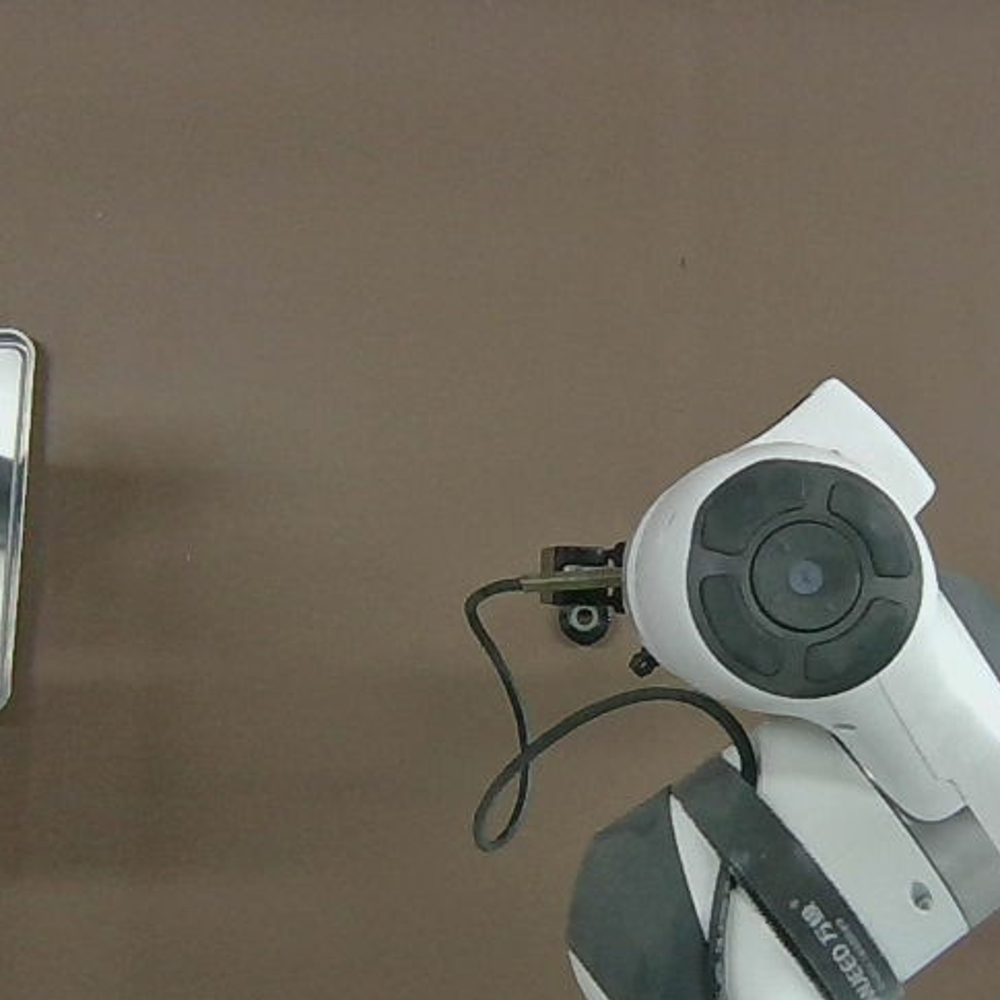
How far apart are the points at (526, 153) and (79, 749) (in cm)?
46.4
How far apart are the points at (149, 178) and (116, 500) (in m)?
0.21
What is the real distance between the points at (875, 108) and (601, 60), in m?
0.18
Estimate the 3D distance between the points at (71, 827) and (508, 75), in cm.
54.5
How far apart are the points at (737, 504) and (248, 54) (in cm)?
66.0
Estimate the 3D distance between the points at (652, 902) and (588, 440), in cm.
48.1
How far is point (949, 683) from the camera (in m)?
0.43
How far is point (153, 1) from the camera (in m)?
0.92
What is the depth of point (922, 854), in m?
0.44
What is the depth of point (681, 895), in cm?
44.1
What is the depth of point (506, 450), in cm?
88.7
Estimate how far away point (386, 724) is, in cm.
86.0
